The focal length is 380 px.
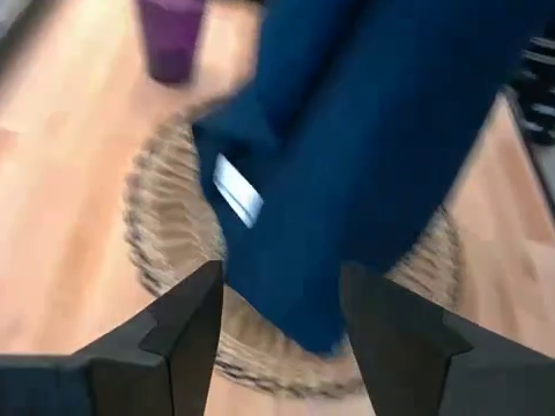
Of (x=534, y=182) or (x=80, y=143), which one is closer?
(x=80, y=143)

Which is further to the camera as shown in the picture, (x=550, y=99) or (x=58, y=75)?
(x=550, y=99)

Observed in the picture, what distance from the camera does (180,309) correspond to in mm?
71

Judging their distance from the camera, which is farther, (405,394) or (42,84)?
(42,84)

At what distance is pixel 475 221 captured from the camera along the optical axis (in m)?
0.483

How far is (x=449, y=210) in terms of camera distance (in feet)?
1.573

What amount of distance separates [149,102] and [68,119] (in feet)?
0.316

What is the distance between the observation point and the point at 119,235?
358 mm

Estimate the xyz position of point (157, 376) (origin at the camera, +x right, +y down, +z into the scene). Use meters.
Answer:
(-0.015, 0.022, 0.046)

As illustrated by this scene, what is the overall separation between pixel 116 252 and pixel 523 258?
1.532 feet

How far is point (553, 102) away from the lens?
2.508 ft

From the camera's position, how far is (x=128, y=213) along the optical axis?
0.371 metres

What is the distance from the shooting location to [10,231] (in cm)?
33.1

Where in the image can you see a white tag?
(238, 191)

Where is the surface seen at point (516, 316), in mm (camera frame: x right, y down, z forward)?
(259, 118, 424)

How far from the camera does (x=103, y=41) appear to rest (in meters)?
0.493

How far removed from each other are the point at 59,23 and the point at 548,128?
3.053 feet

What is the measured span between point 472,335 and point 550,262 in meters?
0.512
